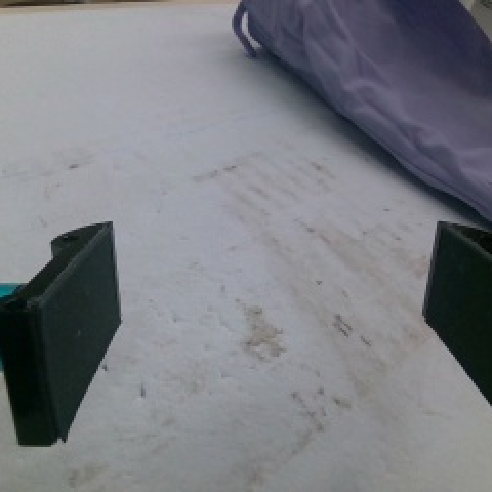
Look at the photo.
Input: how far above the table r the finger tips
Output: around 4.4 cm
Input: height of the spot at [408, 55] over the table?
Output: around 3.2 cm
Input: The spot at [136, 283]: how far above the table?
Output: around 0.0 cm
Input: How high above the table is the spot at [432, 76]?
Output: around 2.4 cm
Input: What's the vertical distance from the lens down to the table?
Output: around 12.4 cm
